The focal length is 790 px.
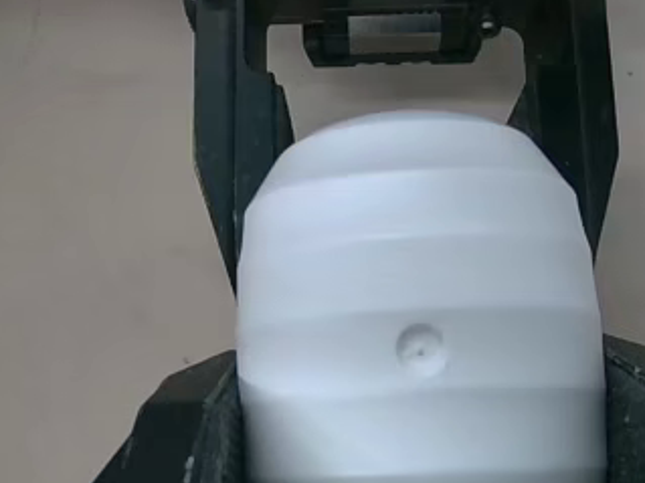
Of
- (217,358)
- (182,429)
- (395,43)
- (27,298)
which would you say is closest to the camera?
(182,429)

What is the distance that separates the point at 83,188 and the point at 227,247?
0.10m

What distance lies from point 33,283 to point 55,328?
0.044 feet

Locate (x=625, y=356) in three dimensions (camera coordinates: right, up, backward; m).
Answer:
(0.033, -0.013, -0.086)

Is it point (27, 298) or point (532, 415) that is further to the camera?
point (27, 298)

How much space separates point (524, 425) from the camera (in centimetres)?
7.9

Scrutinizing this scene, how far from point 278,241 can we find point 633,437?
0.04 m

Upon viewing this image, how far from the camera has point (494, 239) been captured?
85 millimetres

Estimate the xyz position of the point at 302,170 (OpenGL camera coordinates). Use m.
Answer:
(-0.002, 0.008, -0.096)

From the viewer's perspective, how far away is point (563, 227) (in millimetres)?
91

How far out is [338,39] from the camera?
0.530ft

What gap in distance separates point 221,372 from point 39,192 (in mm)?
140

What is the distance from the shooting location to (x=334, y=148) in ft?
0.31

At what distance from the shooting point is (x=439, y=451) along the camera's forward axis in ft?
0.26

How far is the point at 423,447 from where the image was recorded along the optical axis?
0.256ft

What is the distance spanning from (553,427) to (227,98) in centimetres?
7.7

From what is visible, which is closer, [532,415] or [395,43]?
[532,415]

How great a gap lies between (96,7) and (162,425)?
0.599 feet

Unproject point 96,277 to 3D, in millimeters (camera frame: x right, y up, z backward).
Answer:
(-57, -9, -202)

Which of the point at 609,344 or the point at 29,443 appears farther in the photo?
the point at 29,443

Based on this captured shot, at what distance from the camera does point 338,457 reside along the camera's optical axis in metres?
0.08

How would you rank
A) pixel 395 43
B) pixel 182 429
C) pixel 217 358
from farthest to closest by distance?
pixel 395 43 → pixel 217 358 → pixel 182 429

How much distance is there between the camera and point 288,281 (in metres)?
0.09
